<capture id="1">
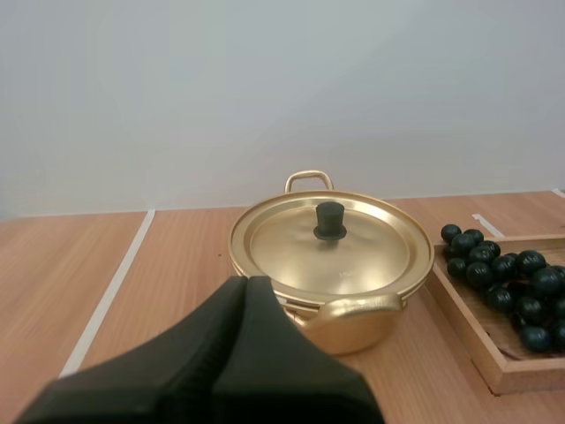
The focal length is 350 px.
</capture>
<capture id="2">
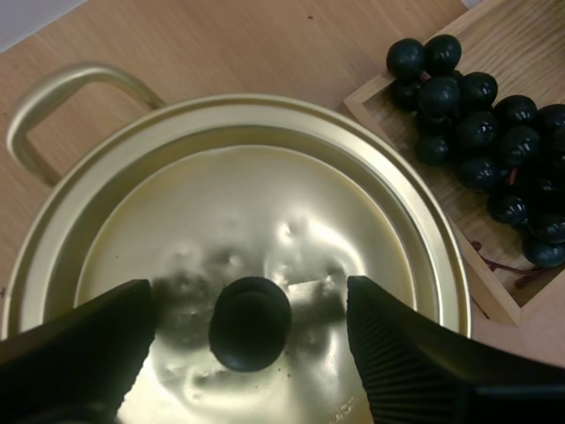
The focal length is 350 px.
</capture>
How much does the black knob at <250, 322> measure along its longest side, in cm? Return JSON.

{"estimate_cm": 3.3}

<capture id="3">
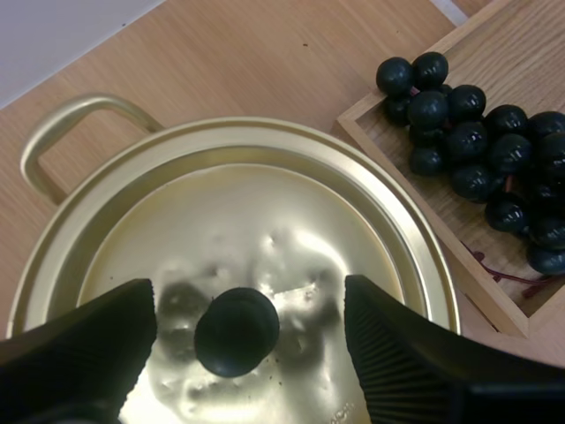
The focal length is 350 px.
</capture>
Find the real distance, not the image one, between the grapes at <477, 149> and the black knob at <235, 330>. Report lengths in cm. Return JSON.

{"estimate_cm": 14.9}

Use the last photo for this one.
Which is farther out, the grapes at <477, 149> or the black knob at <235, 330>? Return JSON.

{"estimate": "grapes"}

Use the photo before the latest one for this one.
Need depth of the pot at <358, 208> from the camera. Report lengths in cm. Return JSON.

{"estimate_cm": 14.0}

